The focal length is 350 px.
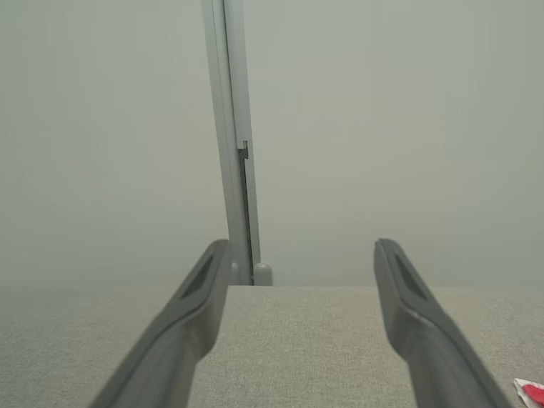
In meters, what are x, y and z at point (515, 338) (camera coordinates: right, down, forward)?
(0.232, 0.128, 0.315)

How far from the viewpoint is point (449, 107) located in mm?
616

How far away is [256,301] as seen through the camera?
40.7 centimetres

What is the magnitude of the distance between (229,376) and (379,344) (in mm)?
136

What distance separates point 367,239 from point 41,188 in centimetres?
69.7

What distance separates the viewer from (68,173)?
0.762 meters

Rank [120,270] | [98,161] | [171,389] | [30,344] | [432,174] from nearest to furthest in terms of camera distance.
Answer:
[171,389] → [30,344] → [432,174] → [98,161] → [120,270]

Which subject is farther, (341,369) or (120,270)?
(120,270)

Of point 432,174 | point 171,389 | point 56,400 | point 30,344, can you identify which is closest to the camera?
point 171,389

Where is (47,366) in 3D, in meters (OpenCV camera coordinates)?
(-0.194, 0.141, 0.310)

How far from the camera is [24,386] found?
286 millimetres

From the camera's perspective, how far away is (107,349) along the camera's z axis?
1.082 ft

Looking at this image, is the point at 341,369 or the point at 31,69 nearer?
the point at 341,369

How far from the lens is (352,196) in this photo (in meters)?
0.694

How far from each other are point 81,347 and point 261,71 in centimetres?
51.1

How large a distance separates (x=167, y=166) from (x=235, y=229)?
0.188m

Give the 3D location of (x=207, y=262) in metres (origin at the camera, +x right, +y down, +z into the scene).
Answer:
(-0.017, 0.016, 0.095)

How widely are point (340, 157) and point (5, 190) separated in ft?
2.357

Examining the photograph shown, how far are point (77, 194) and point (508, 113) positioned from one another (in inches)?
33.88

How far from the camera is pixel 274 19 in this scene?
2.020 ft

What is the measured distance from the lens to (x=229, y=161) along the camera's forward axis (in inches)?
28.06

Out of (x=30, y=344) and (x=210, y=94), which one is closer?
(x=30, y=344)

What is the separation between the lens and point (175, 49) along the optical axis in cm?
65.6
